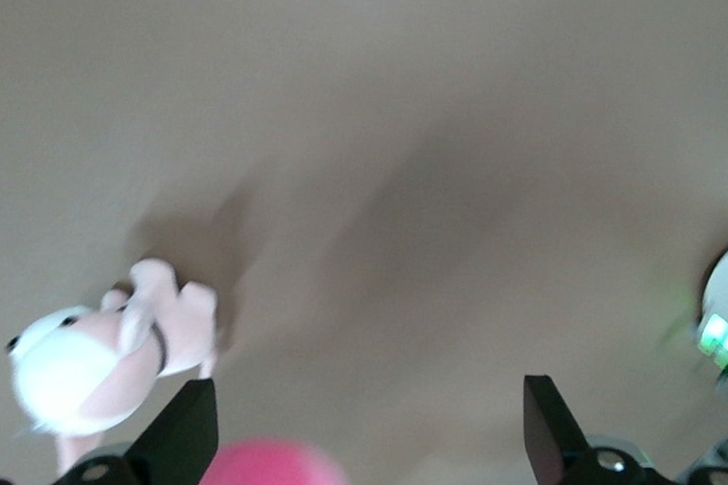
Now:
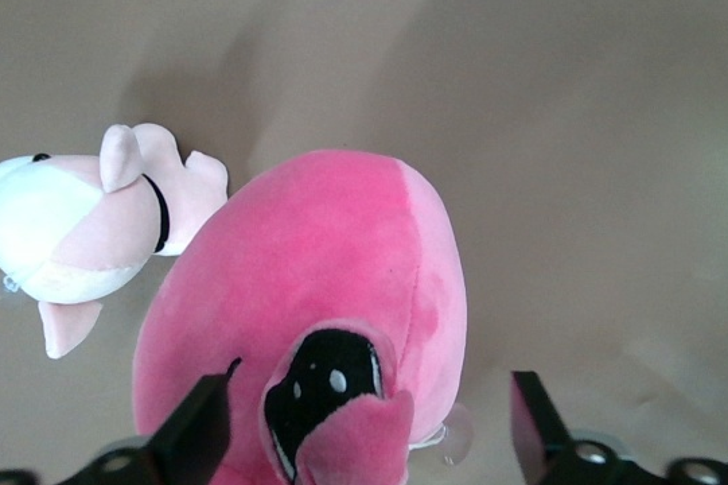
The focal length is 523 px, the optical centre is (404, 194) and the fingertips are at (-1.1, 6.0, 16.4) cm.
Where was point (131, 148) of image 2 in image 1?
[144, 322]
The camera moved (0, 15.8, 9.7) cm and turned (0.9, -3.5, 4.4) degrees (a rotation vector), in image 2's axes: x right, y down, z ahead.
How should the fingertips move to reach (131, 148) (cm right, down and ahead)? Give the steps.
Match in image 1: (144, 322)
Lens distortion: small
With the camera's turn undone = (144, 322) rotated by (-0.9, 3.5, -4.4) degrees = (192, 345)
Parallax in y = 345 - 148 = 197 px
Pixels from centre = 345 - 194 = 151 px
Depth = (focal length * move down - pixels from centre * move ahead) / parallax = (523 * 15.8 - 151 * 9.7) / 197 = (8263.4 - 1464.7) / 197 = 6798.7 / 197 = 34.5 cm
Right of the camera: about -18.2 cm
Down from the camera: about -3.1 cm
From the fingertips = (right, down, depth) - fingertips = (-18.2, -3.1, 34.5) - (-1.1, 6.0, 16.4) = (-17.1, -9.1, 18.1) cm
Between the fingers? no
